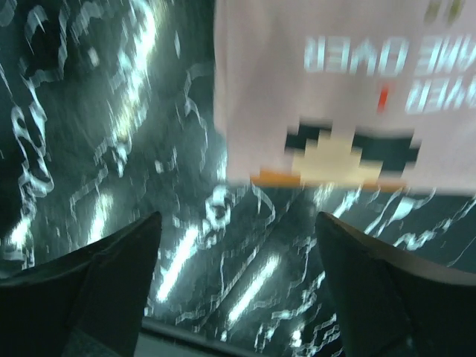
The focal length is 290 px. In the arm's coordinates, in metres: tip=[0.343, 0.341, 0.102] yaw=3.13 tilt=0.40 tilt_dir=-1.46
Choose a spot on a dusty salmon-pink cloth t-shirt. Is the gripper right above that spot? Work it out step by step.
Dusty salmon-pink cloth t-shirt: pixel (346, 92)
Going straight down, the gripper lands at: (242, 169)
Error right in the image ≈ 0.059 m
Error up in the image ≈ 0.055 m
Image right, in the arm's axes = (cos(yaw), sin(yaw)) = (cos(3.13), sin(3.13)) = (-1.000, 0.012)
Image up, in the arm's axes = (-sin(yaw), cos(yaw)) = (-0.012, -1.000)
Move = error right × image right + error up × image up = 0.059 × (-1.000, 0.012) + 0.055 × (-0.012, -1.000) = (-0.060, -0.054) m
Goal = tip + move = (0.343, 0.341) + (-0.060, -0.054) = (0.283, 0.287) m
Length of the move = √((-0.060)² + (-0.054)²) = 0.081 m
Lined up (within 0.02 m)? 0.081 ≥ 0.02, so no
